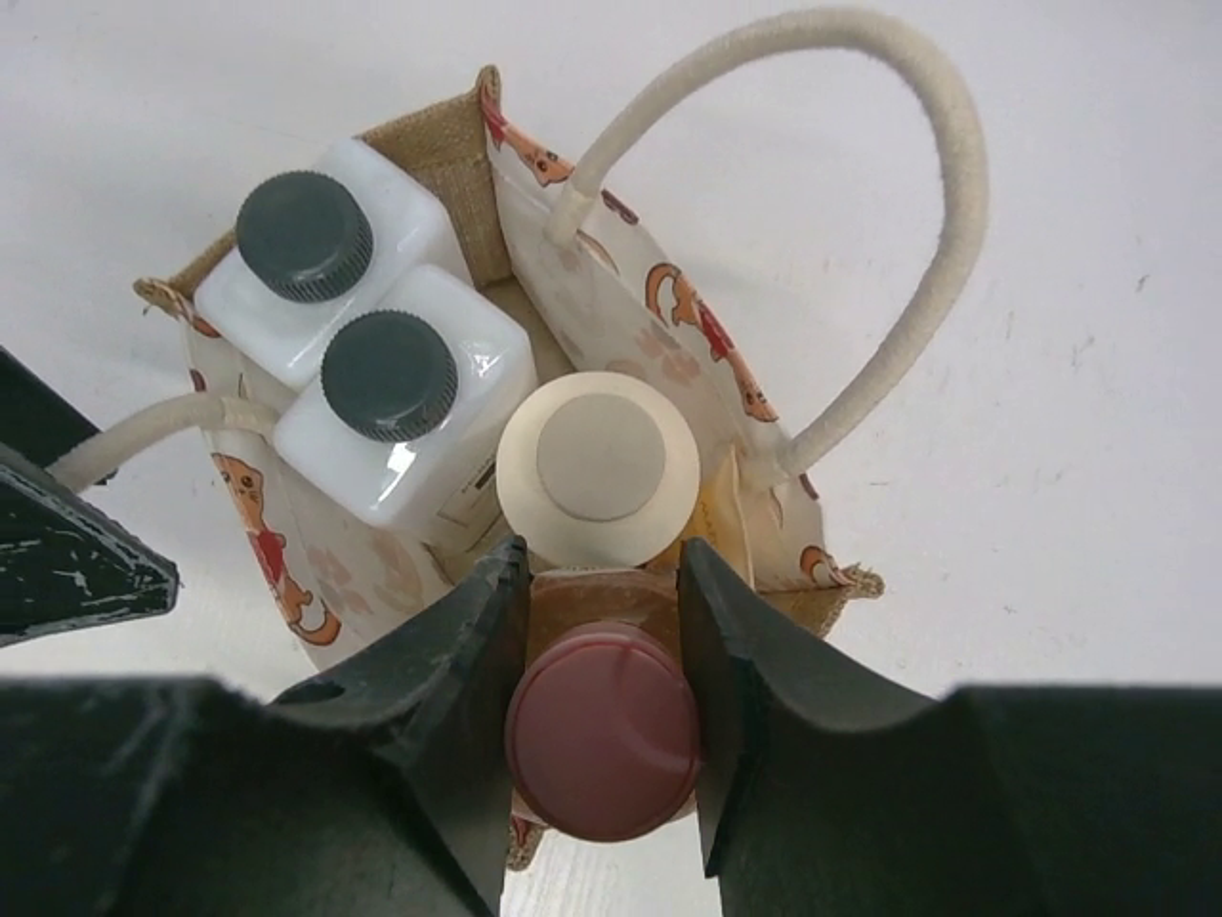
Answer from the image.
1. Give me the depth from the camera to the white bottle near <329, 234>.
Around 20.8cm.
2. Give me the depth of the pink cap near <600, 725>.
Around 10.7cm.
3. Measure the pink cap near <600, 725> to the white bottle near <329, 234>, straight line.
Around 16.4cm.
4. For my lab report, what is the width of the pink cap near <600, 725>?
Around 2.8cm.
